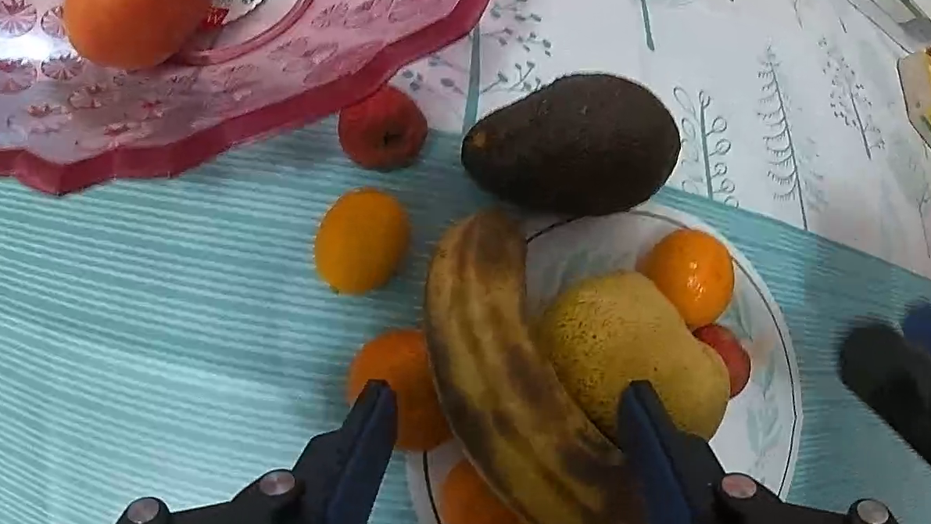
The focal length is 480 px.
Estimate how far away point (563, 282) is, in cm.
19.7
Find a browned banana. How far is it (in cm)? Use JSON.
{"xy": [504, 380], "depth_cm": 11.3}
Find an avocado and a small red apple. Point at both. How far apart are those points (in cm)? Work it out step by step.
Avocado: pixel (571, 142), depth: about 16.1 cm
Small red apple: pixel (383, 126), depth: about 16.4 cm
Difference across the image: about 6.7 cm
Depth difference = 16.4 - 16.1 = 0.3 cm
Total distance = sqrt(difference across the image^2 + depth difference^2) = sqrt(6.7^2 + 0.3^2) = 6.7 cm
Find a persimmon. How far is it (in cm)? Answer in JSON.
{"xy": [134, 1], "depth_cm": 12.1}
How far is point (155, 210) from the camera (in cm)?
15.5
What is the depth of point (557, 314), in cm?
14.5
